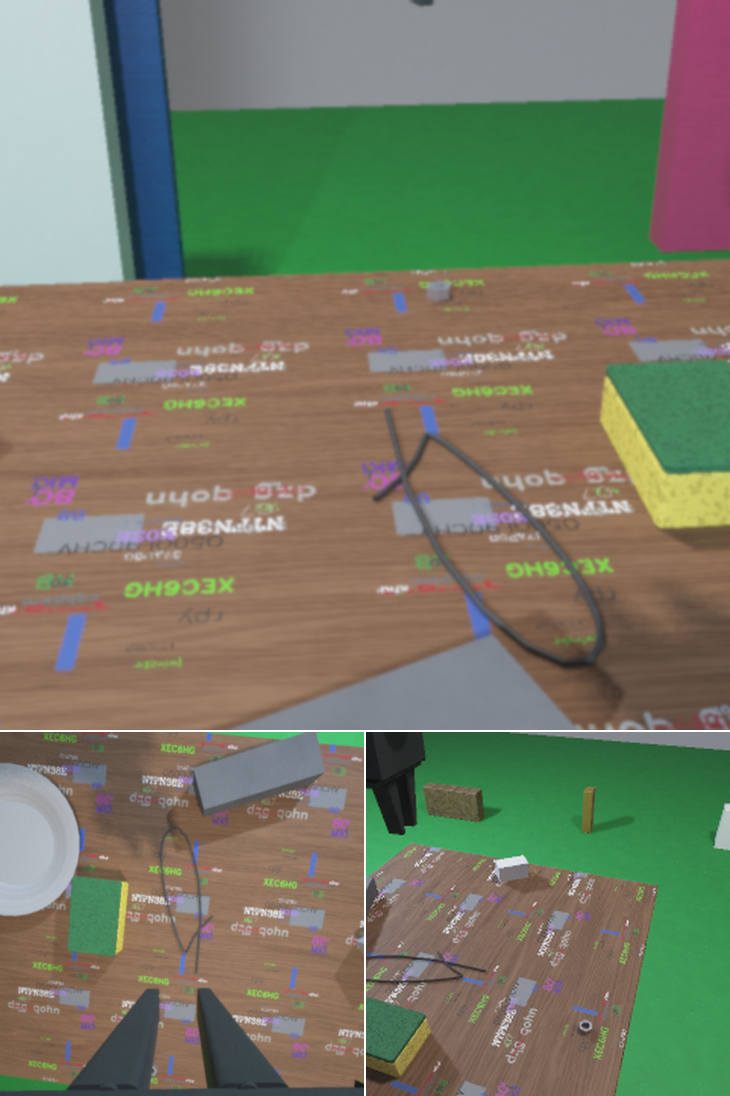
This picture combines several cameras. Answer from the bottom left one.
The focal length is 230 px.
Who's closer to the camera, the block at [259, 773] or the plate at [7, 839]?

The block

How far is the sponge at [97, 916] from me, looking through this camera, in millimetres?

Approx. 327 millimetres

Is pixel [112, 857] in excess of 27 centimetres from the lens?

Yes

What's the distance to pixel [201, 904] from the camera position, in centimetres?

Approx. 35.6 centimetres

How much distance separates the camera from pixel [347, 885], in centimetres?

Approx. 34.4 centimetres

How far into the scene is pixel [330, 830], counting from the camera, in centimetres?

Approx. 33.7 centimetres

